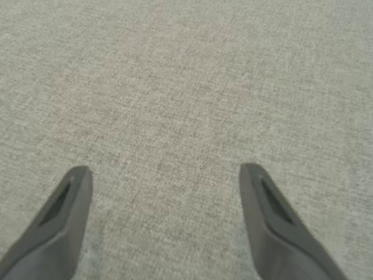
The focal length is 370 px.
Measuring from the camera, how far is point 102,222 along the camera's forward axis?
4.57 inches

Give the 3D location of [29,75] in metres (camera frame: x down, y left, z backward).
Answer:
(-0.030, 0.072, -0.165)

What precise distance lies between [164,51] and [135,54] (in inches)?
0.57

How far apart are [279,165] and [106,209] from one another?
0.063 m

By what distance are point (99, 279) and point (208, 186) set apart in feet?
0.154

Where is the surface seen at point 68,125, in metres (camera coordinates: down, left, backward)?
(-0.006, 0.047, -0.144)

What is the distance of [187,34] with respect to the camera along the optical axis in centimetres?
19.9

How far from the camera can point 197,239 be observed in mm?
115

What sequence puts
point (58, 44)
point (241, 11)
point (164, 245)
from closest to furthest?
1. point (164, 245)
2. point (58, 44)
3. point (241, 11)

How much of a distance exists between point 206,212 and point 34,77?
101 millimetres

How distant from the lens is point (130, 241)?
0.113 metres

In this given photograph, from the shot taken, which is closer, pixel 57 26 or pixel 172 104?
pixel 172 104

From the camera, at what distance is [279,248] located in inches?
3.20

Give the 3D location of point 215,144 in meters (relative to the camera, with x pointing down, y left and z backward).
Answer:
(0.002, -0.011, -0.142)

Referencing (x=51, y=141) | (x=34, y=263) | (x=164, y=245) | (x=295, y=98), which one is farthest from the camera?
(x=295, y=98)

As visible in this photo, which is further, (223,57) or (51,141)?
(223,57)

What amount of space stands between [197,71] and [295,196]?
0.075m

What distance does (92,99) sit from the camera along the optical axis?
0.156 meters

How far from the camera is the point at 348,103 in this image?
0.543 ft

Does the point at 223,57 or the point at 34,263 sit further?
the point at 223,57

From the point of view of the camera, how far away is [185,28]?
20.4 centimetres

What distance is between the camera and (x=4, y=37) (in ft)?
0.615

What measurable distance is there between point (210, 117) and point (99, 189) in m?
0.055
